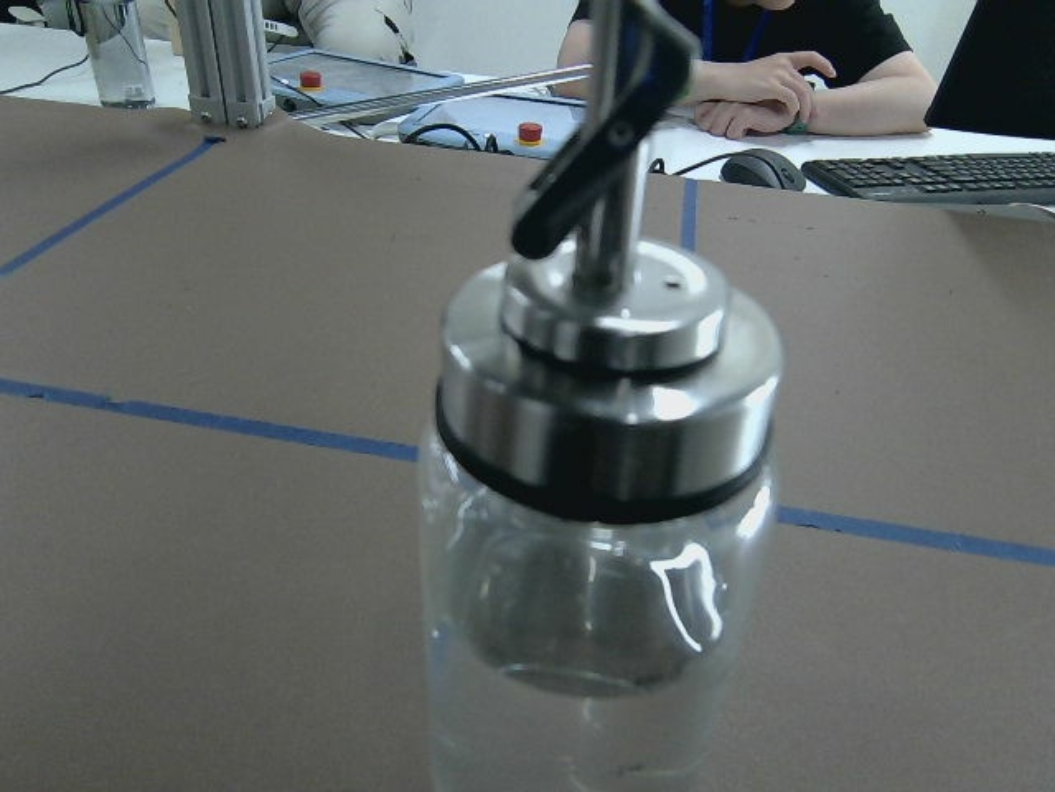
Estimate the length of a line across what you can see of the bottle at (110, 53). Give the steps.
Real size ~ 6.7 cm
Endpoints: (90, 58), (143, 47)
Size in pixels = sqrt((143 - 90)**2 + (58 - 47)**2) = 54 px
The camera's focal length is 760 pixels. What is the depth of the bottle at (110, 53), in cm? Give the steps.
Distance from the camera = focal length * real size / size in pixels = 760 * 6.7 / 54 = 94.3 cm
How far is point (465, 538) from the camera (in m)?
0.113
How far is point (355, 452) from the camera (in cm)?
33.6
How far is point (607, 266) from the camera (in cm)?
10.5
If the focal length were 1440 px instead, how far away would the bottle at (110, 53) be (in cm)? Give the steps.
Distance from the camera = focal length * real size / size in pixels = 1440 * 6.7 / 54 = 178.7 cm
